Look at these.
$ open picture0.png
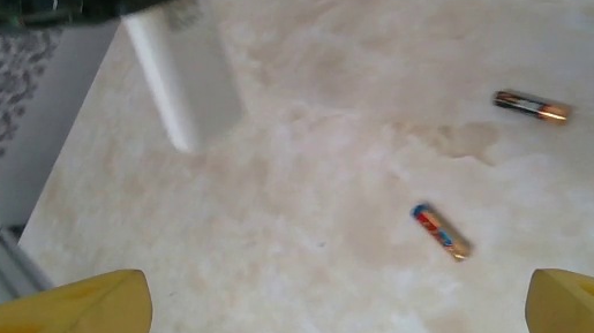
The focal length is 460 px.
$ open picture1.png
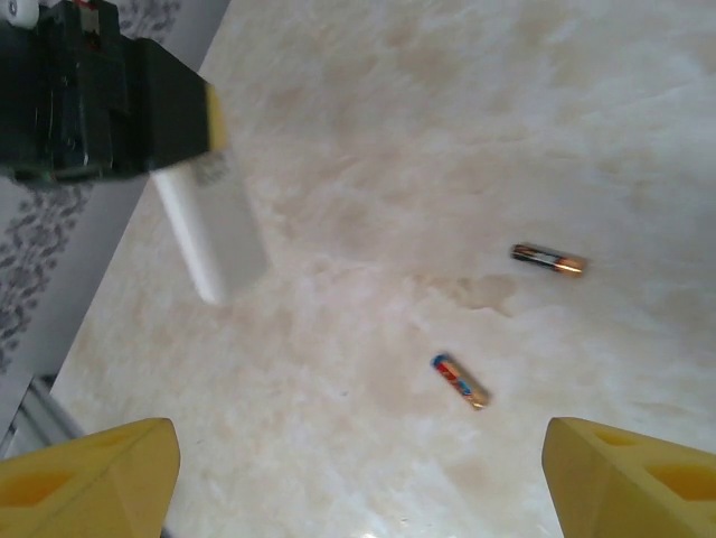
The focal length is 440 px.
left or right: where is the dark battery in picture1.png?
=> right
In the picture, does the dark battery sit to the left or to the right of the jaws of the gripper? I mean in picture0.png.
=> right
